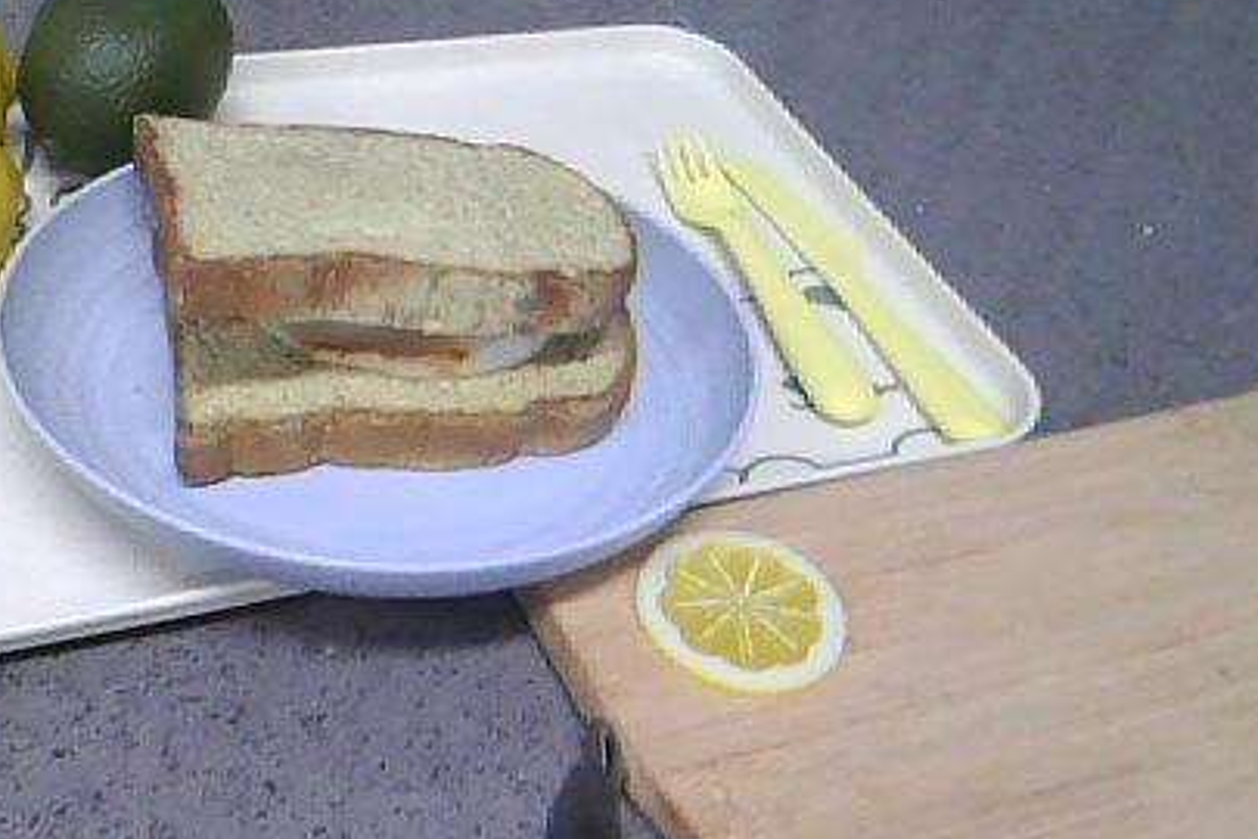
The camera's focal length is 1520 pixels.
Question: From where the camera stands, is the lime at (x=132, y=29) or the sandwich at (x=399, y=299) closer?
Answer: The sandwich.

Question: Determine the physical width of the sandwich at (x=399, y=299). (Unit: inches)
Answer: 5.2 in.

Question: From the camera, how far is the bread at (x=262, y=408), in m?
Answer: 0.424 m.

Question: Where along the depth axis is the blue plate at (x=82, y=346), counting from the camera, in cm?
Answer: 46.9 cm.

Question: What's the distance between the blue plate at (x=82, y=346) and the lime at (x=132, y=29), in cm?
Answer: 11.6 cm.

